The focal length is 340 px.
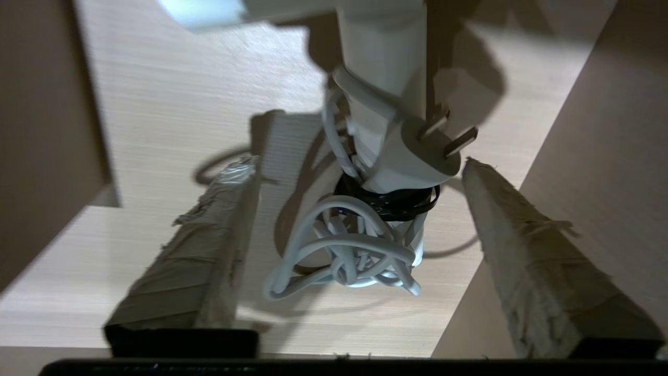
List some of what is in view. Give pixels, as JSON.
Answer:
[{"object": "plug", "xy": [417, 151]}]

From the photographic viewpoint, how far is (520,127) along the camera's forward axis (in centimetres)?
19.3

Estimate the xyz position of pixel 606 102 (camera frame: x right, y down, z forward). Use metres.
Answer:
(0.132, -0.042, 0.162)

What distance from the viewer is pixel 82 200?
18.4cm

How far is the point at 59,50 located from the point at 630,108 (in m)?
0.261

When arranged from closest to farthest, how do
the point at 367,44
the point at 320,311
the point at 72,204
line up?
the point at 367,44, the point at 72,204, the point at 320,311

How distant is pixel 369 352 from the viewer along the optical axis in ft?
0.966

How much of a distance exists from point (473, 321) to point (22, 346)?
35.4cm

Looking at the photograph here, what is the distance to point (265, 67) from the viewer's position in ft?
0.556

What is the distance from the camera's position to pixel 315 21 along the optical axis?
160 mm

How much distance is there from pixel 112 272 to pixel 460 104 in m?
0.251

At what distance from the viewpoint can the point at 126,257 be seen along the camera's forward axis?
0.226m

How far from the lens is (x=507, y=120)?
0.625 ft

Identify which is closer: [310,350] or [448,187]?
[448,187]

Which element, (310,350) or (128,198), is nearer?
(128,198)

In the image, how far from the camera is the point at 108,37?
0.156 m

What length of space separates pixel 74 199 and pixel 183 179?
0.054m

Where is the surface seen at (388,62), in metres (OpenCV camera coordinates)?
(0.020, -0.049, 0.130)
